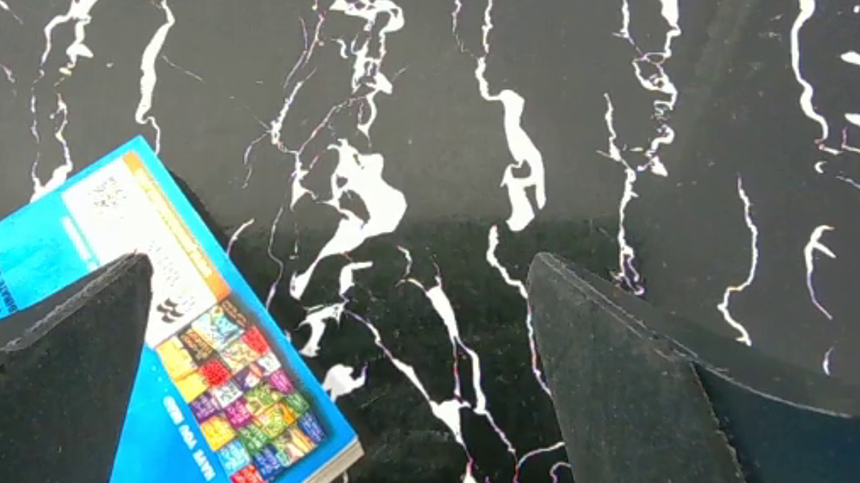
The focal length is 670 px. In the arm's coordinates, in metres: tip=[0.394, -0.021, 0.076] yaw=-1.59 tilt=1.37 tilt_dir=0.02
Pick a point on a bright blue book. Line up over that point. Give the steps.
Bright blue book: pixel (233, 433)
Where the gripper would land: (379, 344)
Gap right in the image ≈ -0.036 m
Gap up in the image ≈ -0.029 m
Image right, in the arm's axes = (cos(yaw), sin(yaw)) = (cos(-1.59), sin(-1.59)) = (-0.019, -1.000)
Image up, in the arm's axes = (-sin(yaw), cos(yaw)) = (1.000, -0.019)
Move = gap right × image right + gap up × image up = -0.036 × (-0.019, -1.000) + (-0.029) × (1.000, -0.019) = (-0.028, 0.037) m
Target = tip + move = (0.394, -0.021) + (-0.028, 0.037) = (0.366, 0.016) m
Distance to move = √((-0.028)² + 0.037²) = 0.046 m
Lined up to begin with (within 0.02 m)? 0.046 ≥ 0.02, so no
